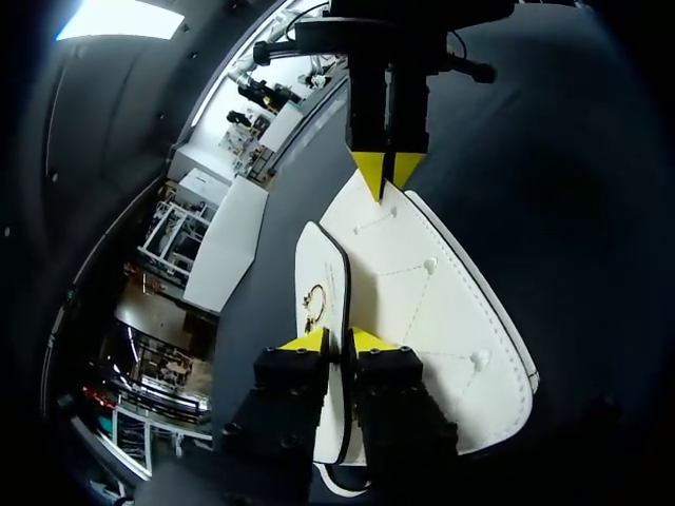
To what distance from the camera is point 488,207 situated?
0.444 feet

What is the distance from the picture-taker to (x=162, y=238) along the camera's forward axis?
3221 mm

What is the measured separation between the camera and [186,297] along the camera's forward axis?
1.994 ft

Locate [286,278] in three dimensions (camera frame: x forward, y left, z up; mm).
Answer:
(350, 81, -45)

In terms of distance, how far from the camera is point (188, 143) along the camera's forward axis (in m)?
4.616

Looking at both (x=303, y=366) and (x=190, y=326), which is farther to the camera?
(x=190, y=326)

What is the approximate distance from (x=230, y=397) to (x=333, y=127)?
0.702 metres

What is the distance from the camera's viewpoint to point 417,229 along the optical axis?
10.9 cm

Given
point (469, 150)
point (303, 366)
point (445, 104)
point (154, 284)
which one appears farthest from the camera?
point (154, 284)

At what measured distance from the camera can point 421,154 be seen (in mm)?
124

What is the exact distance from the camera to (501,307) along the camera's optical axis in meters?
0.101

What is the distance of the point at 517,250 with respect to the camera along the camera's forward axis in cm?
10.8

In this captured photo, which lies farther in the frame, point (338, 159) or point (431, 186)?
point (338, 159)

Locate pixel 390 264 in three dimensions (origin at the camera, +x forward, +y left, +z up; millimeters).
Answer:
(117, -29, -7)

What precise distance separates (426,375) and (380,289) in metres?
0.053

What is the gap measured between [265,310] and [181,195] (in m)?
5.310

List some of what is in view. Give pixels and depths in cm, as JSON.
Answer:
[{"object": "white stitched bag", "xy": [423, 305], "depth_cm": 9.0}]

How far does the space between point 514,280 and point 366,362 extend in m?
0.104
